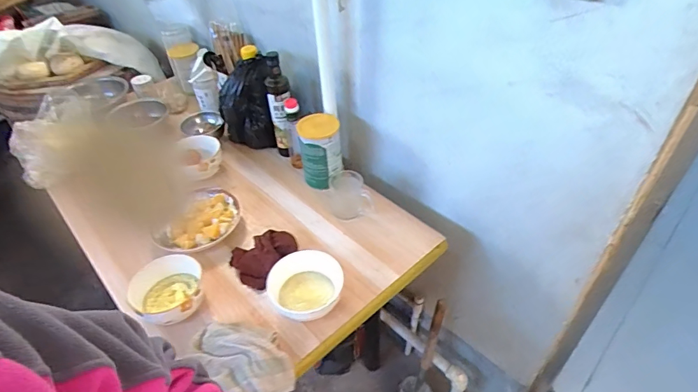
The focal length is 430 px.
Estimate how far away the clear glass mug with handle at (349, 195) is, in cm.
100.0
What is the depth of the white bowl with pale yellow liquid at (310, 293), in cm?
83.2
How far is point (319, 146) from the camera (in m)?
1.022
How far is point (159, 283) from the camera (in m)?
0.790
